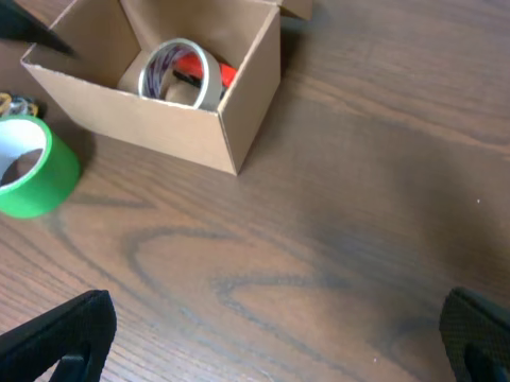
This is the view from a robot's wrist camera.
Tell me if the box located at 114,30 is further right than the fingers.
No
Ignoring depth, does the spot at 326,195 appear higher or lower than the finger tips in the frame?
Higher
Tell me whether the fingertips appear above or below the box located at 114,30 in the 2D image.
Below
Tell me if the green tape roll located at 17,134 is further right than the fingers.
No
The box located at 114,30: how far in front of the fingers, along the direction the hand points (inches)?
13.6
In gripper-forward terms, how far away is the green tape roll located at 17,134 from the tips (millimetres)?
261
